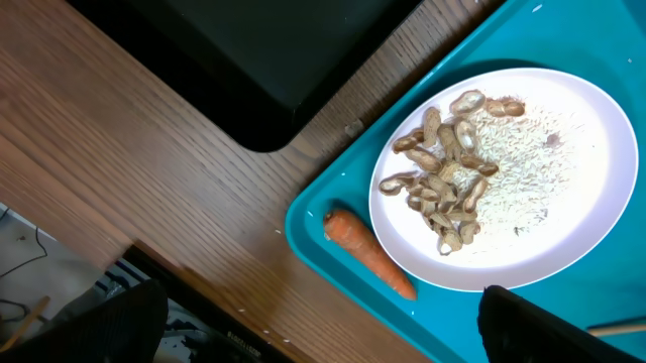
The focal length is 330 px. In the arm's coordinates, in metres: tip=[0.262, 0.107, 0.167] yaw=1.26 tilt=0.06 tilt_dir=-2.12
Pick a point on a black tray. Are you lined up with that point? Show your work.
Black tray: at (220, 46)
Going straight down, the gripper lands at: (337, 129)
Offset right in the image ≈ -0.084 m
Offset up in the image ≈ 0.059 m
Image right, in the arm's axes = (cos(yaw), sin(yaw)) = (cos(1.26), sin(1.26)) = (0.306, 0.952)
Image up, in the arm's axes = (-sin(yaw), cos(yaw)) = (-0.952, 0.306)
Move = offset right × image right + offset up × image up = -0.084 × (0.306, 0.952) + 0.059 × (-0.952, 0.306) = (-0.082, -0.062) m
New position = tip + move = (0.262, 0.107) + (-0.082, -0.062) = (0.180, 0.045) m
Length of the move = √((-0.082)² + (-0.062)²) = 0.103 m
Lined up (within 0.02 m)? 0.103 ≥ 0.02, so no
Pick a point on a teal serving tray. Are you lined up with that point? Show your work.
Teal serving tray: at (579, 36)
Going straight down, the gripper lands at: (337, 129)
Offset right in the image ≈ 0.154 m
Offset up in the image ≈ 0.069 m
Image right, in the arm's axes = (cos(yaw), sin(yaw)) = (cos(1.26), sin(1.26)) = (0.306, 0.952)
Image up, in the arm's axes = (-sin(yaw), cos(yaw)) = (-0.952, 0.306)
Move = offset right × image right + offset up × image up = 0.154 × (0.306, 0.952) + 0.069 × (-0.952, 0.306) = (-0.019, 0.168) m
New position = tip + move = (0.262, 0.107) + (-0.019, 0.168) = (0.243, 0.275) m
Length of the move = √((-0.019)² + 0.168²) = 0.169 m
Lined up (within 0.02 m)? 0.169 ≥ 0.02, so no
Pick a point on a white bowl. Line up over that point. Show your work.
White bowl: at (510, 267)
Going straight down, the gripper lands at: (337, 129)
Offset right in the image ≈ 0.153 m
Offset up in the image ≈ -0.115 m
Image right, in the arm's axes = (cos(yaw), sin(yaw)) = (cos(1.26), sin(1.26)) = (0.306, 0.952)
Image up, in the arm's axes = (-sin(yaw), cos(yaw)) = (-0.952, 0.306)
Move = offset right × image right + offset up × image up = 0.153 × (0.306, 0.952) + (-0.115) × (-0.952, 0.306) = (0.156, 0.110) m
New position = tip + move = (0.262, 0.107) + (0.156, 0.110) = (0.418, 0.217) m
Length of the move = √(0.156² + 0.110²) = 0.191 m
Lined up before moving (within 0.02 m)? 0.191 ≥ 0.02, so no
